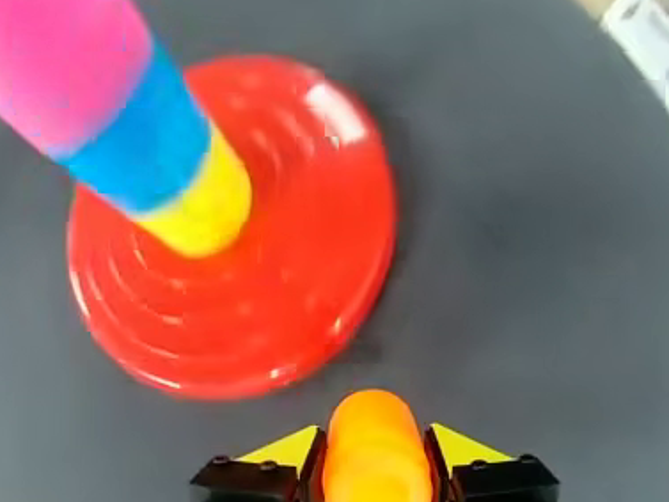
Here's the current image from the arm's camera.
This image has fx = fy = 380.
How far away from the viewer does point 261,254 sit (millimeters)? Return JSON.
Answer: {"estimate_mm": 156}
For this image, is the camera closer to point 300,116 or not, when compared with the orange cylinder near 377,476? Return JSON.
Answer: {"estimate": false}
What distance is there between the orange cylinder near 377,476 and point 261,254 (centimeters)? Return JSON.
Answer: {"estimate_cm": 10.6}
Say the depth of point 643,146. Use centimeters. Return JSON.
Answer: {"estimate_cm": 18.6}
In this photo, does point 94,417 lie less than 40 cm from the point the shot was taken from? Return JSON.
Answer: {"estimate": true}
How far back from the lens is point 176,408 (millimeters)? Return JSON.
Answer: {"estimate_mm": 165}
